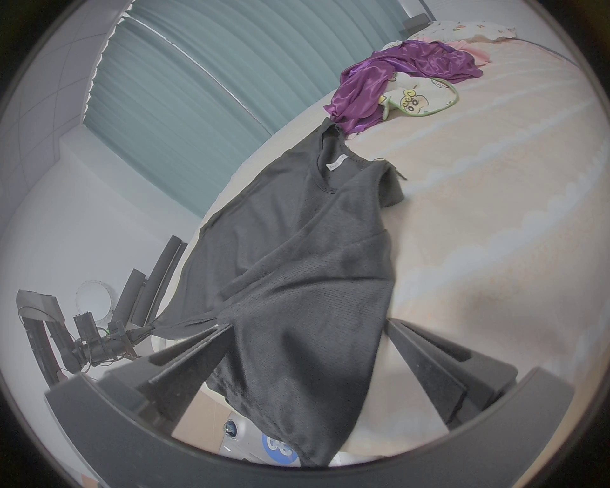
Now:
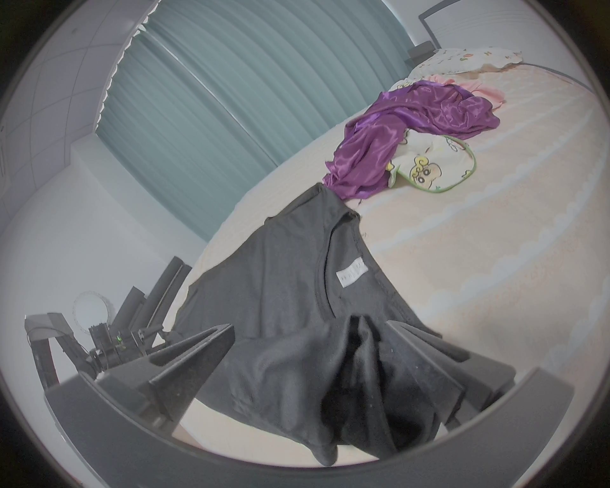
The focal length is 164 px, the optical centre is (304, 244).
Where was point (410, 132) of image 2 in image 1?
[399, 74]
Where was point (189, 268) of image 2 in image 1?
[186, 244]
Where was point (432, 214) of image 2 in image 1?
[422, 128]
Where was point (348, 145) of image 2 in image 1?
[344, 86]
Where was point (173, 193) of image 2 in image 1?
[167, 172]
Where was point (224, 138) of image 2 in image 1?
[217, 111]
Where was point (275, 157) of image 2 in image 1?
[270, 128]
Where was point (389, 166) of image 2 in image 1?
[381, 98]
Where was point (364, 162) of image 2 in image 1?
[359, 98]
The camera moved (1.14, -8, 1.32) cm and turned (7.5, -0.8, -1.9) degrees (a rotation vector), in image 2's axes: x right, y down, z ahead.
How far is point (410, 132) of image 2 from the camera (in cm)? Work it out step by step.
Match in image 1: (399, 74)
Lens distortion: too large to triangulate
Depth by eye ≈ 16.7 cm
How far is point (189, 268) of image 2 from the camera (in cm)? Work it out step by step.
Match in image 1: (186, 244)
Lens distortion: too large to triangulate
Depth by eye ≈ 191.0 cm
